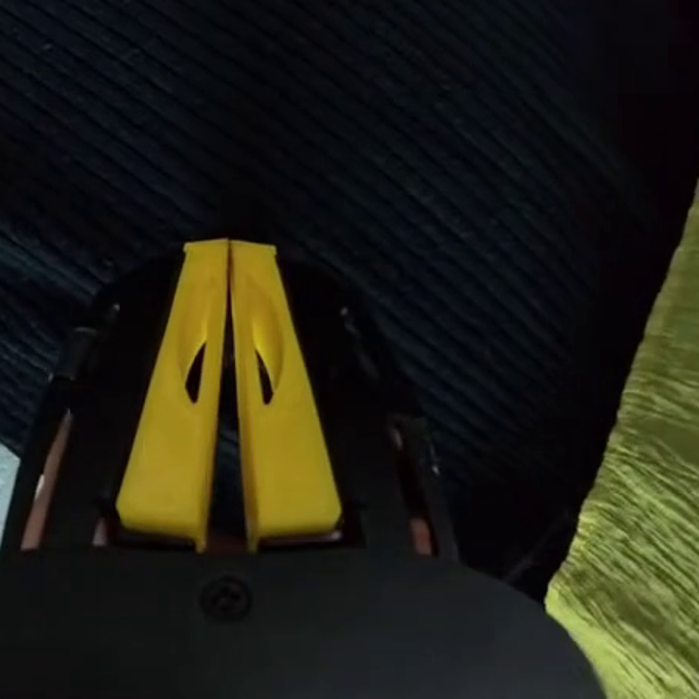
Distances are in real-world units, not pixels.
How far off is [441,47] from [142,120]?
132 millimetres

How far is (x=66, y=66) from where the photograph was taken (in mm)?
130

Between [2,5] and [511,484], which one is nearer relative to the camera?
[2,5]

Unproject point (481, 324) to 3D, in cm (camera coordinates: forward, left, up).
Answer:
(20.1, -6.1, 1.0)

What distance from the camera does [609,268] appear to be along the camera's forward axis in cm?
20.5

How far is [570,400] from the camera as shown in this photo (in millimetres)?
226

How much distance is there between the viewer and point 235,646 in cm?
4.8

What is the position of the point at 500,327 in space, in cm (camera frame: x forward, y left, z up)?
(20.4, -7.1, 0.8)

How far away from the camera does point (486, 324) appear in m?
0.202

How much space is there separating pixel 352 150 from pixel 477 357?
0.356ft

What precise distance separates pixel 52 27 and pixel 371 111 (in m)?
0.147

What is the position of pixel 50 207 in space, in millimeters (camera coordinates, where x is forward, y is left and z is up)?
(151, 127, 58)

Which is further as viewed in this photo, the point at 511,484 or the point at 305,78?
the point at 511,484

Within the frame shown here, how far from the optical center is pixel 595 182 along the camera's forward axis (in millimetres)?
190

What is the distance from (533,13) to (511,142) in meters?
0.065

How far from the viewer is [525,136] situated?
0.579 feet

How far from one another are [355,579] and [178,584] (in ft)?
0.077

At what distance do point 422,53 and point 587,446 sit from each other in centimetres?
22.0

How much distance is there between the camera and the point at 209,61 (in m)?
0.144

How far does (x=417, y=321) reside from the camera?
19.5cm

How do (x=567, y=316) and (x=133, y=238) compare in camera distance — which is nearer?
(x=133, y=238)
